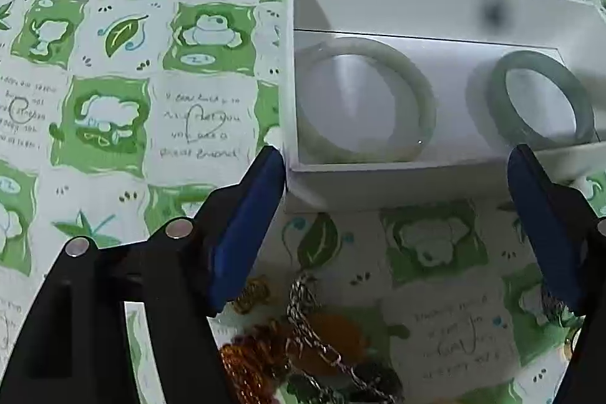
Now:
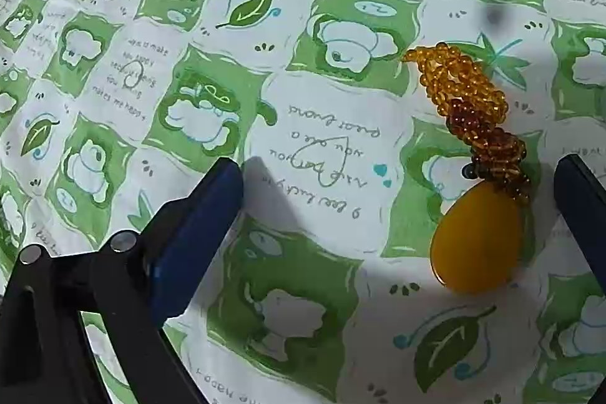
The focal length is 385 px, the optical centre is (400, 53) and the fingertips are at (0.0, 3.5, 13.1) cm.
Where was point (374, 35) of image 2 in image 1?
[7, 214]
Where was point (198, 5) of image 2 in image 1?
out of view
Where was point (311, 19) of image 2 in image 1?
out of view
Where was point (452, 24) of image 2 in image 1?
[58, 202]
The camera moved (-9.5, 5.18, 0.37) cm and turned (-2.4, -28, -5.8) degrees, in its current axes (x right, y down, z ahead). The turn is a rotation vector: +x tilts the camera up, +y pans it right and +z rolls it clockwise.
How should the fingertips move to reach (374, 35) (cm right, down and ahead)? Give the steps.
Same point in image 1: (7, 214)
Lens distortion: too large to triangulate
Depth ≈ 14.1 cm
Right of the camera = (x − centre x) × depth ÷ focal length = (374 − 400) × 14.1 ÷ 385 = -1.0 cm
Down from the camera = (y − centre y) × depth ÷ focal length = (35 − 53) × 14.1 ÷ 385 = -0.7 cm
Offset = (right, down, depth) − fingertips = (-1.0, -0.7, 14.1) − (0.0, 3.5, 13.1) = (-1.0, -4.2, 1.0) cm
Between the fingers? no
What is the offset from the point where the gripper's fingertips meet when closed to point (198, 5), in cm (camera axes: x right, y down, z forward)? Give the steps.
Same point in image 1: out of view, so can't triangulate
Depth ≈ 15.2 cm
Right of the camera ≈ -8.9 cm
Down from the camera ≈ -2.1 cm
Offset = (right, down, depth) − fingertips = (-8.9, -2.1, 15.2) − (0.0, 3.5, 13.1) = (-8.9, -5.6, 2.1) cm
Between the fingers? no
